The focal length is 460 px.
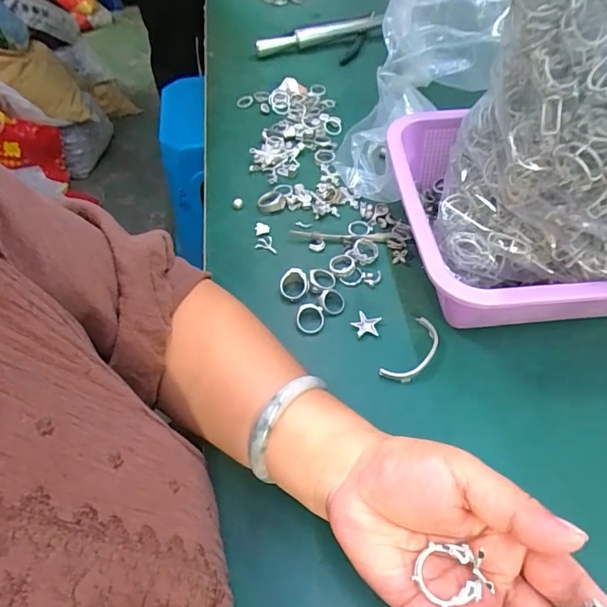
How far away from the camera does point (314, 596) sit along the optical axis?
0.874 ft

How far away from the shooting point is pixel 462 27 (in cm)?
57.1

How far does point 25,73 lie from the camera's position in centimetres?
136.8

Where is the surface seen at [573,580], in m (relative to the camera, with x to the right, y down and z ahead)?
(0.115, 0.118, 0.190)

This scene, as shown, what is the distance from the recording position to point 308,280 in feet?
1.32

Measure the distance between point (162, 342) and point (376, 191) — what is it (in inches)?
10.89

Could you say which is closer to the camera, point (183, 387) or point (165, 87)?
point (183, 387)

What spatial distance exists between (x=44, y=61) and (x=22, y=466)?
62.95 inches

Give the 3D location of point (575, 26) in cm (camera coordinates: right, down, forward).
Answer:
(13.5, -13.7, 23.0)

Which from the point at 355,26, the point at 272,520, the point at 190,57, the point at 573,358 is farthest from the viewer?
the point at 190,57

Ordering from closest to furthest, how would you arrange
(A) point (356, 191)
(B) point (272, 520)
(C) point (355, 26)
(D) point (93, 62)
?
(B) point (272, 520) → (A) point (356, 191) → (C) point (355, 26) → (D) point (93, 62)

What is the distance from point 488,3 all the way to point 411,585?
2.062ft

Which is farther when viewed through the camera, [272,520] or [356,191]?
[356,191]

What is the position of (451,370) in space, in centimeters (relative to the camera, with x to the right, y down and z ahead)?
(11.8, 5.3, 36.3)

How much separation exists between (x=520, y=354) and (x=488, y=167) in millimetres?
150

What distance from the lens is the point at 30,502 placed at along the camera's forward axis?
160mm

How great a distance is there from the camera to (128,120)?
1.76m

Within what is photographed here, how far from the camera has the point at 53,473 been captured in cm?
17.0

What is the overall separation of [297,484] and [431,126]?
340 mm

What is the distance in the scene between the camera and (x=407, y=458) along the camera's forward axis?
0.693 ft

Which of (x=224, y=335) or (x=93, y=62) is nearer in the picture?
(x=224, y=335)

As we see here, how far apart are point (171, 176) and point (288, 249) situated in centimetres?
72.9

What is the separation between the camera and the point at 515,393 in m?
0.35
